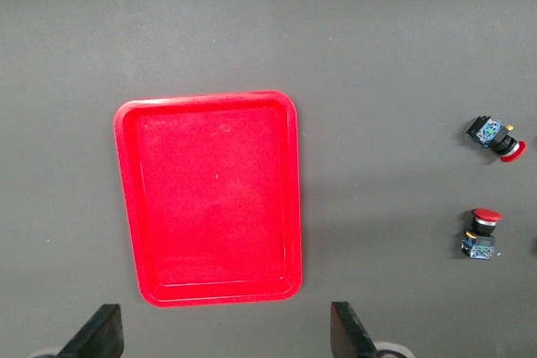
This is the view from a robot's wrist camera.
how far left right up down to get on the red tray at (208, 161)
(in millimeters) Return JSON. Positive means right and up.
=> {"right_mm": -54, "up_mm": 73}
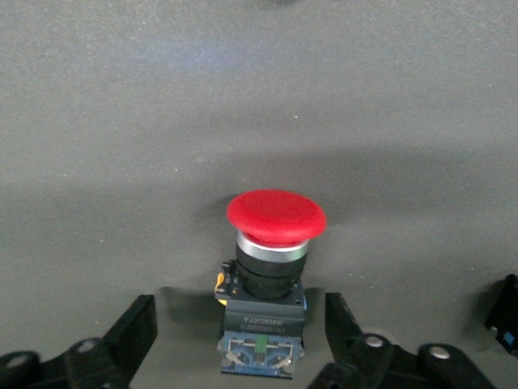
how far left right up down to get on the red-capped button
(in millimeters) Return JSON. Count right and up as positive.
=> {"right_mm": 15, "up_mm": 59}
